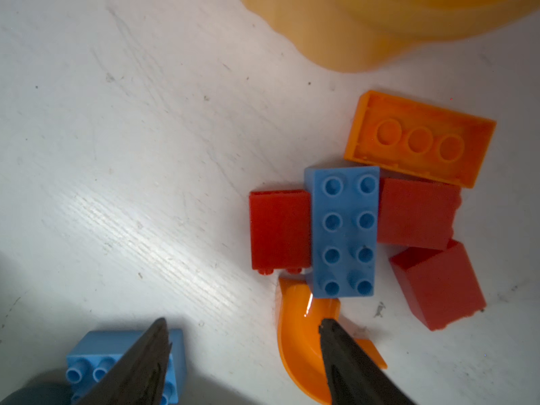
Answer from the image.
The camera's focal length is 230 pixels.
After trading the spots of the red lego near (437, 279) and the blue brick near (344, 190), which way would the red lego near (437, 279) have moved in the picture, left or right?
Left.

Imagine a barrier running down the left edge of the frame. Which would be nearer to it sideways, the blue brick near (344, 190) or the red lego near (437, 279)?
The blue brick.

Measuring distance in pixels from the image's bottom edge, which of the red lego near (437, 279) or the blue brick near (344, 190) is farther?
The blue brick.

